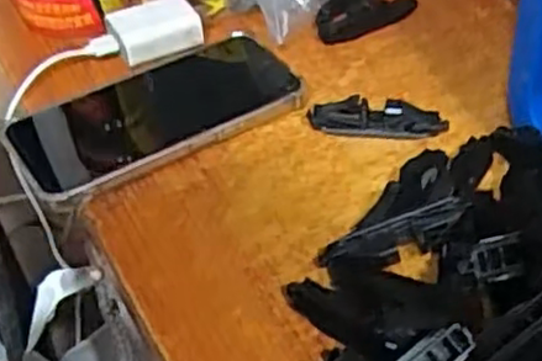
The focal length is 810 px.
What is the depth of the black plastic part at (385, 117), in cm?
48.2
